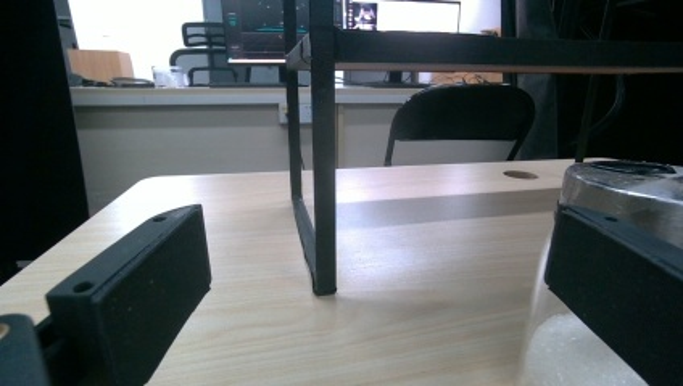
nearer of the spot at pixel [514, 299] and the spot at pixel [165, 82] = spot at pixel [514, 299]
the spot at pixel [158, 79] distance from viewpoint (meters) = 1.50
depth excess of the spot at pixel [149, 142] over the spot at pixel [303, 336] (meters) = 1.25
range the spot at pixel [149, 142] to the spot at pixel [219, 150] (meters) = 0.29
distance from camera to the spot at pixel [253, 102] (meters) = 1.50
